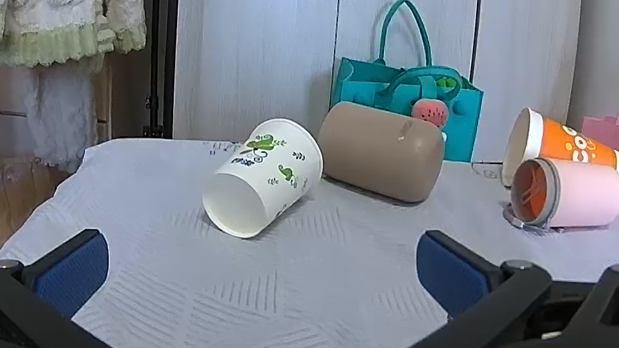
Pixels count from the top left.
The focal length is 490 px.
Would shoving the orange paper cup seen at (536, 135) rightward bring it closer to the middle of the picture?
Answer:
no
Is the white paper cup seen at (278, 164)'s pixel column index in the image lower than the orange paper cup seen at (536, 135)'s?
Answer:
yes
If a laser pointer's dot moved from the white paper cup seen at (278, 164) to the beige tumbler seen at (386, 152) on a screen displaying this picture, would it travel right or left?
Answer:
right
